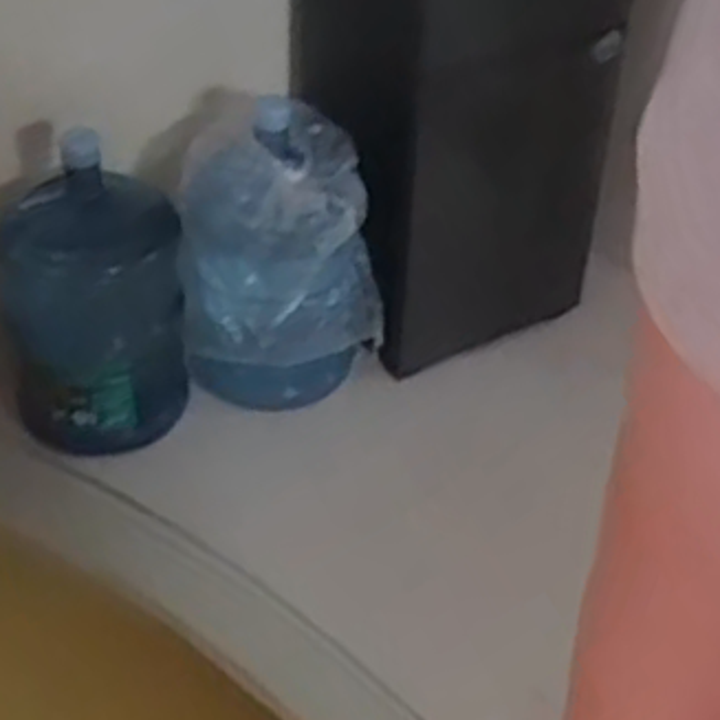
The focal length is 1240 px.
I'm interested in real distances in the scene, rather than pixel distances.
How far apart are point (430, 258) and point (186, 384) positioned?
1.318 ft

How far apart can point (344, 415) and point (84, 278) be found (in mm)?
485

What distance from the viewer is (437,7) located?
1.541 m

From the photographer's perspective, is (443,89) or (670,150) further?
(443,89)

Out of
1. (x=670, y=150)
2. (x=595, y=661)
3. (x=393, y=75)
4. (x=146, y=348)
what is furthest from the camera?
(x=146, y=348)

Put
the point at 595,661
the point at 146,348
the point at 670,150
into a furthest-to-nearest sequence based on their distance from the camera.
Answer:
the point at 146,348
the point at 595,661
the point at 670,150

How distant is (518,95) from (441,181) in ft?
0.548

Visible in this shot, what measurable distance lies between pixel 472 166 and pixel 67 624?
1.177 m

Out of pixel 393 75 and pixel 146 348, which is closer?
pixel 393 75

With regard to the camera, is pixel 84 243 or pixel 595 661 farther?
pixel 84 243

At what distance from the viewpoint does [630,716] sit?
1.288 feet

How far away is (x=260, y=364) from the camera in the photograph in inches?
69.01

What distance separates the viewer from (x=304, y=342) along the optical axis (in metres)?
1.750

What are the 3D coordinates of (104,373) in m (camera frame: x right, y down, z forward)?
(-0.359, 0.019, 1.726)

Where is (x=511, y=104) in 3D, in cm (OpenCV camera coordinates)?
(21.3, -36.0, 173.7)

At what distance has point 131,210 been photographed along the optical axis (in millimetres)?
1655

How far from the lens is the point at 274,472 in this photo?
188.7 centimetres

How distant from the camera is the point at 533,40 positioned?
66.76 inches

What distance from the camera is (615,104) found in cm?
178.5

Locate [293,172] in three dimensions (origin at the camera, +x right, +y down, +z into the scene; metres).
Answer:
(-0.089, -0.254, 1.662)

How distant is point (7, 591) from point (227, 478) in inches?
46.02

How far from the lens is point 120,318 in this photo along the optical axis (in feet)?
5.532

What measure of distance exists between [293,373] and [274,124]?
362mm
